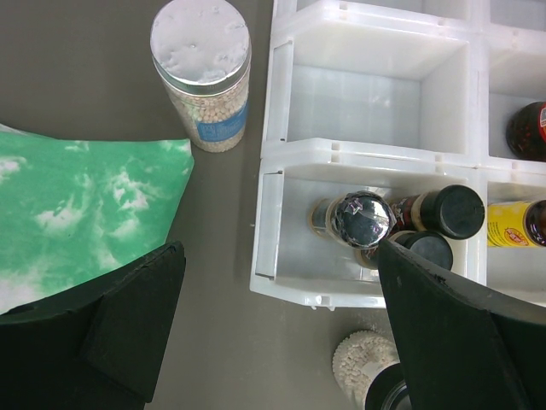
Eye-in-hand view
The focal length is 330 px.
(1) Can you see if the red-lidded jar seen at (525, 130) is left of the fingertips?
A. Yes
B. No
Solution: B
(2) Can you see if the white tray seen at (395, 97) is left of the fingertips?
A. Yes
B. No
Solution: B
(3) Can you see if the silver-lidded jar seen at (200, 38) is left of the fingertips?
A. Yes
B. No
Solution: A
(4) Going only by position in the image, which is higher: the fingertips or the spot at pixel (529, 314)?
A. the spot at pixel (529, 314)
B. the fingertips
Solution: B
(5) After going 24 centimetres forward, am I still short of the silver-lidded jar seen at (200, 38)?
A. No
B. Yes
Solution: A
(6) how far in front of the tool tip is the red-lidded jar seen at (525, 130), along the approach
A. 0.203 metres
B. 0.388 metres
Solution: A
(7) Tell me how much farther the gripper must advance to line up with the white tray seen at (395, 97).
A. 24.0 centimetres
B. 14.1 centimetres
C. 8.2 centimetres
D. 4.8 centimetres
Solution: A
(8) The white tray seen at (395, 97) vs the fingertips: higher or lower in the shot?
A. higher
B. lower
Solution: A
